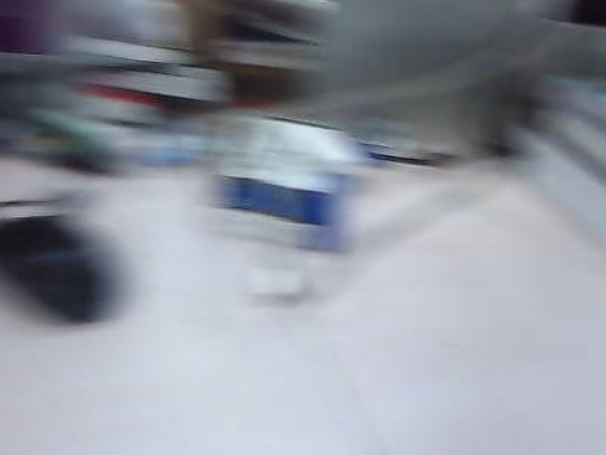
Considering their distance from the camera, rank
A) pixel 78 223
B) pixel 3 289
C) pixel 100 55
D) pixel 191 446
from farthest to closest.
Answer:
pixel 100 55 > pixel 78 223 > pixel 3 289 > pixel 191 446

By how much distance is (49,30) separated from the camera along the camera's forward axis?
542mm

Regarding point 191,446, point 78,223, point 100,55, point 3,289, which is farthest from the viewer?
point 100,55

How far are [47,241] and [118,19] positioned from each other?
318 millimetres

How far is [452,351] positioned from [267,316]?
12.5 centimetres

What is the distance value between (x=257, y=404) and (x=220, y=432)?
0.03 metres

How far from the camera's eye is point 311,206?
1.724 feet

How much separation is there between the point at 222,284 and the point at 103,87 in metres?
0.25

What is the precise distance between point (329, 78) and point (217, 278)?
0.28 m

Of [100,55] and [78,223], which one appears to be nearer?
[78,223]

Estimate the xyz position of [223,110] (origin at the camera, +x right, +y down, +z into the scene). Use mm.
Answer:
(-79, -116, 679)

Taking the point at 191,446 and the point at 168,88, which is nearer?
the point at 191,446

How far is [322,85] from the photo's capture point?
2.156 ft

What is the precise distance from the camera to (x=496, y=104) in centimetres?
70.3

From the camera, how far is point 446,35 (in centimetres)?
66.9

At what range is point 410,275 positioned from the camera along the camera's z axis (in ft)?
1.66

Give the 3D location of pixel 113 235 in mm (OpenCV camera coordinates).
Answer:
(-137, 6, 487)

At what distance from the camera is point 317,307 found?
454 millimetres

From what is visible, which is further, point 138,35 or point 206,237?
point 138,35

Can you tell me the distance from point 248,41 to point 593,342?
41.9cm

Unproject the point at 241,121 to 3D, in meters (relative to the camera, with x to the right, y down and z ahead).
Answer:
(-0.059, -0.101, 0.645)

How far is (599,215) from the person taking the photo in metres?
0.61

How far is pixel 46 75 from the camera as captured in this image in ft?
1.83
